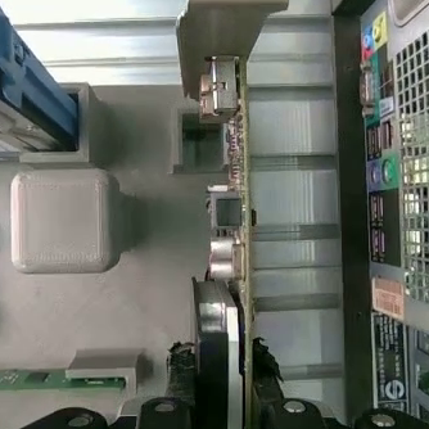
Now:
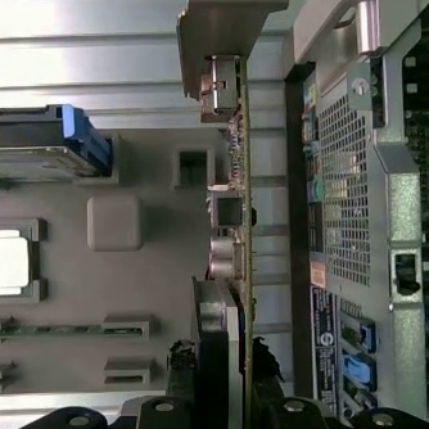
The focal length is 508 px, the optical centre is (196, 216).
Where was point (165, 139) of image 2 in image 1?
[160, 100]
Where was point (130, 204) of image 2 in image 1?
[92, 186]
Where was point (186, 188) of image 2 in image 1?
[190, 171]
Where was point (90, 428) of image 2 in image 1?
on the gripper
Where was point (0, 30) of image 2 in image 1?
out of view
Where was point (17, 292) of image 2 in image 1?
out of view
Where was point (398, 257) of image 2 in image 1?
out of view
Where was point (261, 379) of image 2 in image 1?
on the gripper
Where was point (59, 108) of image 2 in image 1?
out of view
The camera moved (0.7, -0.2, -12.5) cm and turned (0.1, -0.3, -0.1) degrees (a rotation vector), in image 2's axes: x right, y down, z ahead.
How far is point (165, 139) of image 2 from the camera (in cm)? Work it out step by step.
In image 1: (160, 100)
Lens distortion: small
Corrected for the turn = (160, 100) rotated by (-0.1, 0.3, 0.1) degrees = (163, 101)
Parallax in y = 101 - 139 = -38 px
Pixels from centre = 101 - 216 = -115 px
Depth = (focal length * move down - pixels from centre * move ahead) / parallax = (508 * (-0.2) - (-115) * (-12.5)) / (-38) = (-101.6 - 1437.5) / (-38) = -1539.1 / (-38) = 40.5 cm
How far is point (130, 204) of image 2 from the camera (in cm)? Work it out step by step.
In image 1: (92, 186)
Lens distortion: small
Corrected for the turn = (92, 186) rotated by (-0.1, 0.3, 0.1) degrees = (95, 187)
Parallax in x = 95 - 130 = -35 px
Pixels from centre = 95 - 196 = -101 px
Depth = (focal length * move right - pixels from centre * move ahead) / parallax = (508 * 0.7 - (-101) * (-12.5)) / (-35) = (355.6 - 1262.5) / (-35) = -906.9 / (-35) = 25.9 cm
